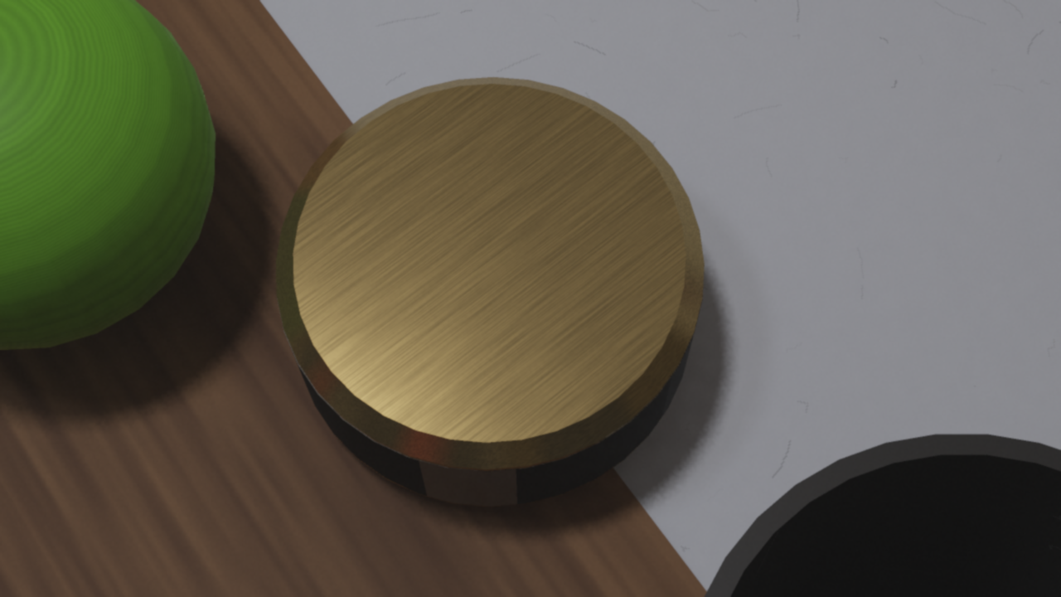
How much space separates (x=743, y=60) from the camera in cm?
35.9

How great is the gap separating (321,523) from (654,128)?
117mm

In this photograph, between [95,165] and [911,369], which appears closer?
[95,165]

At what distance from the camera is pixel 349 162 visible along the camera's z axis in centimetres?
30.8

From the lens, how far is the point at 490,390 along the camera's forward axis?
0.950 feet

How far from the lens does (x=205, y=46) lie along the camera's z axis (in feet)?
1.18

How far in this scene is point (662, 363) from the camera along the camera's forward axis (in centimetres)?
29.3

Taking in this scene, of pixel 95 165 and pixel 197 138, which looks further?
pixel 197 138

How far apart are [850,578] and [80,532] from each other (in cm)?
15.8

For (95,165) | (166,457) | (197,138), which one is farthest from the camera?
(166,457)

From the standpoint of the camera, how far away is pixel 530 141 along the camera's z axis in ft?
1.02

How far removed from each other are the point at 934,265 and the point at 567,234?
90 mm

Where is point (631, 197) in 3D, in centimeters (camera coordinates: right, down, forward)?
(2.0, -2.0, 30.5)

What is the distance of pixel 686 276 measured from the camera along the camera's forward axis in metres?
0.30

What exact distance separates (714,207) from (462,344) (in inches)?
3.16

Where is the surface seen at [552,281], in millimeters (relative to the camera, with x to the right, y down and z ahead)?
(4, -3, 298)

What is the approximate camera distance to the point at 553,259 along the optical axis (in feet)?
0.98

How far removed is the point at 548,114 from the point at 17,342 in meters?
0.11

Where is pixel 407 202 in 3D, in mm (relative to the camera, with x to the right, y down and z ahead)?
(-24, -19, 305)

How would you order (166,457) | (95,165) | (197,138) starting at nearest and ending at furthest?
1. (95,165)
2. (197,138)
3. (166,457)

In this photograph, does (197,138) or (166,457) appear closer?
(197,138)

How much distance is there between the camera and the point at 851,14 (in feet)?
1.20
